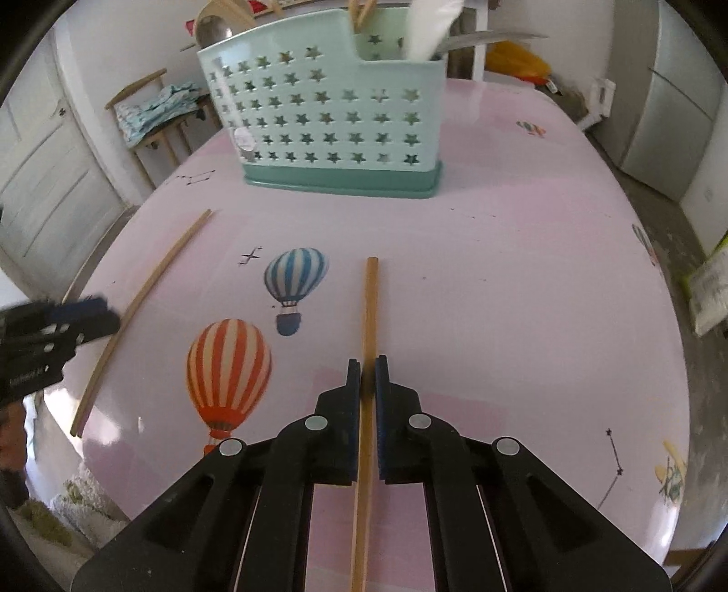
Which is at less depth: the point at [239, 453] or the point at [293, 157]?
the point at [239, 453]

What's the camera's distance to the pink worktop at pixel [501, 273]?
16 cm

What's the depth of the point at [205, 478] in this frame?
5 cm

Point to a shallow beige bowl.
no shallow beige bowl in this image

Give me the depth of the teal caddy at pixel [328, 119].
16 cm

